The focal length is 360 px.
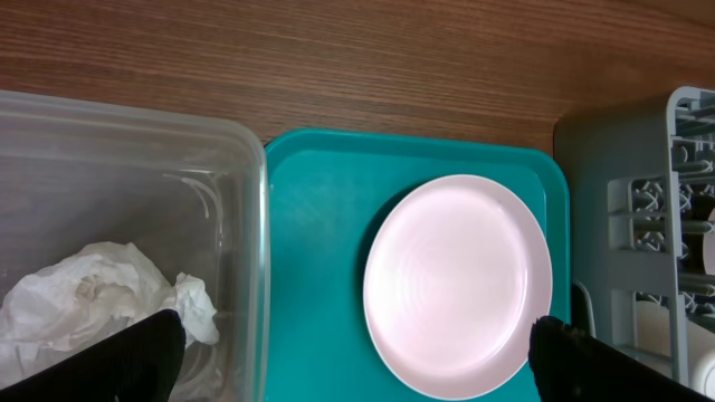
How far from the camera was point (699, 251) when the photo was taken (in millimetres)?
365

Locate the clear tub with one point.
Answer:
(259, 246)

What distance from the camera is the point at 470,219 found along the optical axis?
330 mm

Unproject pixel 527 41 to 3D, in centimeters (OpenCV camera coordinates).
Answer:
(17.5, -16.6, 37.2)

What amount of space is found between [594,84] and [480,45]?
0.153 metres

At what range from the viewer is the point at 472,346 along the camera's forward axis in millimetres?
325

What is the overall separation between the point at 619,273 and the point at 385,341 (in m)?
0.212

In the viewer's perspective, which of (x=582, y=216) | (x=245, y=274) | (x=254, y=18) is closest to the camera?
(x=245, y=274)

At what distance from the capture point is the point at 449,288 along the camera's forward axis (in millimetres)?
321

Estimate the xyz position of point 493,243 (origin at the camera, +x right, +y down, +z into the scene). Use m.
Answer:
(0.125, 0.039, 0.337)

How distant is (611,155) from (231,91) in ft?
1.077

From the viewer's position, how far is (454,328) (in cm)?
32.1

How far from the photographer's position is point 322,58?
0.300 m

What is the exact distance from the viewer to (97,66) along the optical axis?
24.8 cm

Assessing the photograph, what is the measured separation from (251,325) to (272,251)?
0.325 ft

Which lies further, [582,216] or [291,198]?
[582,216]

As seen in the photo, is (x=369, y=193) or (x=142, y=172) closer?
(x=142, y=172)

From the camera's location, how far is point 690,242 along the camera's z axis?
372 millimetres
